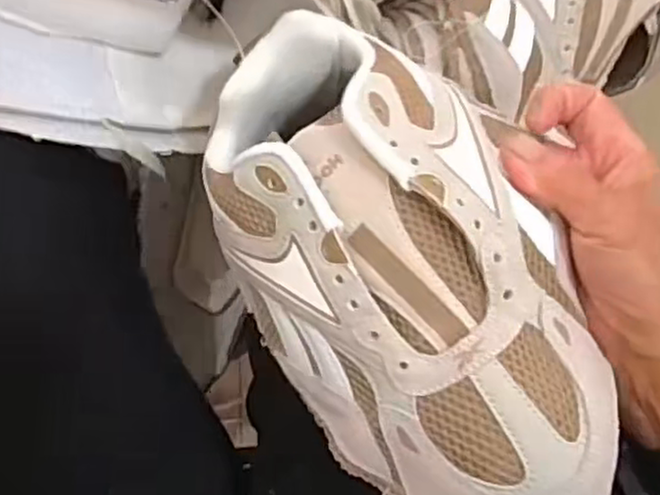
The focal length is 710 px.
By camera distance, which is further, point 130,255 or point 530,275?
point 130,255

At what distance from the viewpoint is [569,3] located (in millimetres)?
466

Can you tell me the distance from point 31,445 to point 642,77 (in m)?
0.50

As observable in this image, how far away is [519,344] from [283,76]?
16.6cm

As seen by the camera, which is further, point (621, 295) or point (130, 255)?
point (130, 255)

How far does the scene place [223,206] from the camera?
0.33 meters

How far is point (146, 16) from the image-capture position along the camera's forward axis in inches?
14.22

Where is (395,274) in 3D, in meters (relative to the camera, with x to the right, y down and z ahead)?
(0.027, 0.011, 0.290)

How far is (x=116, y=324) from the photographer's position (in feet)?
1.45

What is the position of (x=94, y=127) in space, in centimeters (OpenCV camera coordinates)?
(-11.9, -6.1, 35.9)

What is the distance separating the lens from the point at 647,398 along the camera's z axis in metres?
0.31

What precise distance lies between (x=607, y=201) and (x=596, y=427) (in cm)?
9.0

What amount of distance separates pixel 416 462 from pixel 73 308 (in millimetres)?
240

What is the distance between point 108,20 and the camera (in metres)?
0.36

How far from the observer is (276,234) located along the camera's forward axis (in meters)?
0.30

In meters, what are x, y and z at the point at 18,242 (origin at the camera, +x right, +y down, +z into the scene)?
(-0.178, -0.003, 0.404)

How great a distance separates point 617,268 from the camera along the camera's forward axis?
0.29 m

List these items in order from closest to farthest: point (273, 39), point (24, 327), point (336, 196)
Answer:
1. point (336, 196)
2. point (273, 39)
3. point (24, 327)

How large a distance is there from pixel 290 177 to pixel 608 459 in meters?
0.17

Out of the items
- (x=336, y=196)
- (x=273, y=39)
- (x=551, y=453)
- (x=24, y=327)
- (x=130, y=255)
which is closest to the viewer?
(x=551, y=453)

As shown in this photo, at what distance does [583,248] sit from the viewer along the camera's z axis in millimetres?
295

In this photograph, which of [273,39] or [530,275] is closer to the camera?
[530,275]

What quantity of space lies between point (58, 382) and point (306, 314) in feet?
0.65
